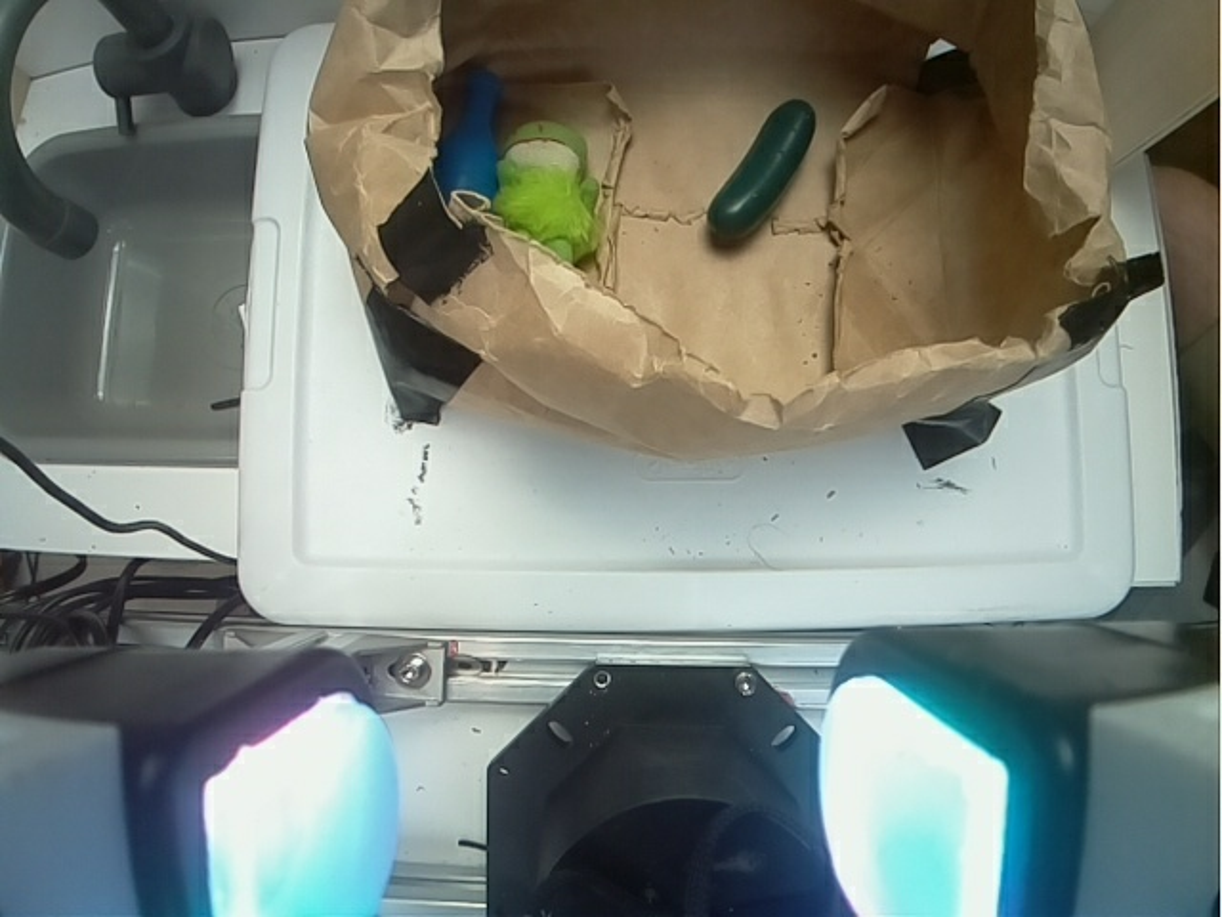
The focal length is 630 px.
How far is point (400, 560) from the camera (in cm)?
27.8
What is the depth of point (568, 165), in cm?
25.7
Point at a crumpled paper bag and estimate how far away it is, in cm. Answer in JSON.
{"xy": [631, 365], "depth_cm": 15.7}
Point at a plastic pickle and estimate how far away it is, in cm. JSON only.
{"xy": [762, 170], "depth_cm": 26.5}
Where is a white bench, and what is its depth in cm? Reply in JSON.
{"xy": [669, 537], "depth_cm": 27.5}
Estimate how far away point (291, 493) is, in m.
0.280
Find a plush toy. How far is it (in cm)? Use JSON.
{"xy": [545, 191], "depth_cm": 25.2}
